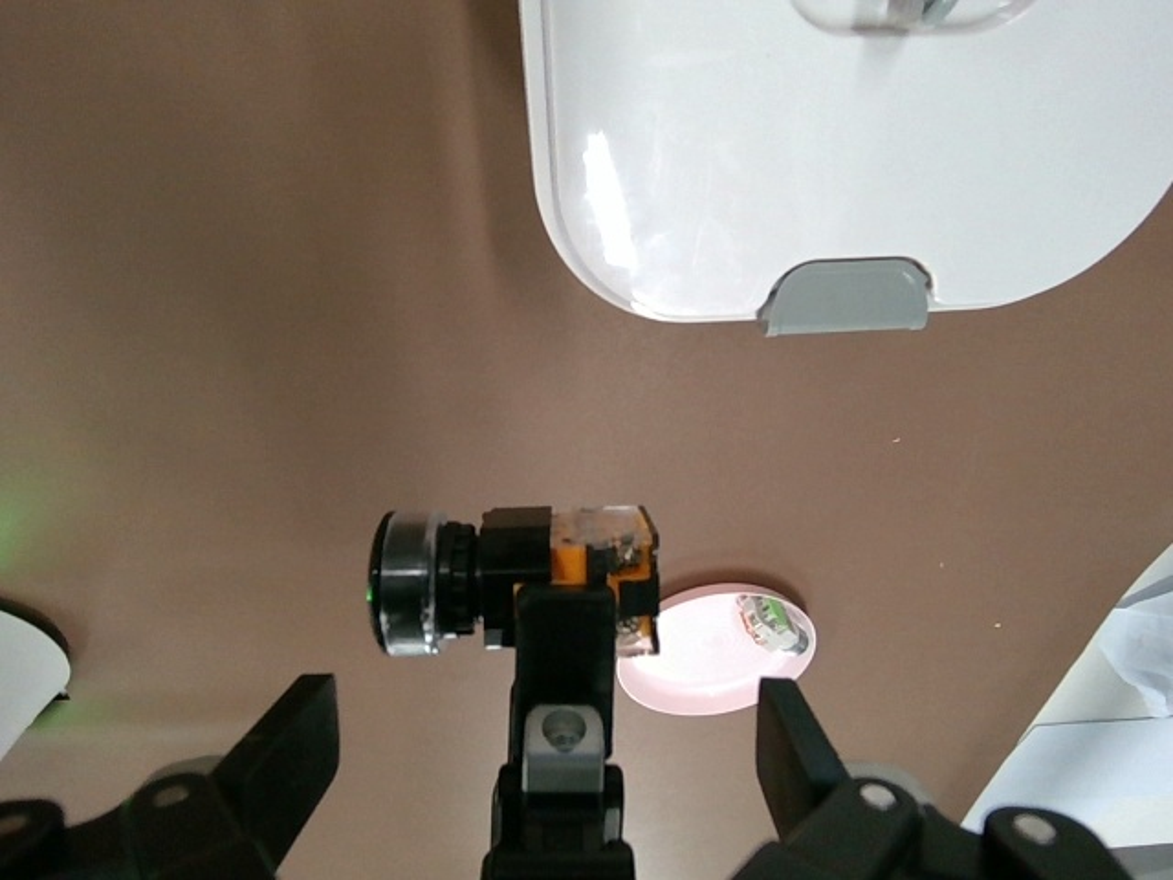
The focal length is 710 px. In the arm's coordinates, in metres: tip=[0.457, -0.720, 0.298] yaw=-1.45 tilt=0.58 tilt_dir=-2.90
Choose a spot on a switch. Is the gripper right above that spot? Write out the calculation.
Switch: pixel (591, 560)
Going straight down, the gripper lands at: (525, 236)
Gap right in the picture ≈ 0.015 m
Gap up in the picture ≈ -0.012 m
Picture right, in the arm's axes = (cos(yaw), sin(yaw)) = (cos(-1.45), sin(-1.45)) = (0.121, -0.993)
Picture up, in the arm's axes = (-sin(yaw), cos(yaw)) = (0.993, 0.121)
Move = gap right × picture right + gap up × picture up = 0.015 × (0.121, -0.993) + (-0.012) × (0.993, 0.121) = (-0.010, -0.016) m
Goal = tip + move = (0.457, -0.720) + (-0.010, -0.016) = (0.447, -0.736) m
Length of the move = √((-0.010)² + (-0.016)²) = 0.019 m
Lined up (within 0.02 m)? 0.019 < 0.02, so yes
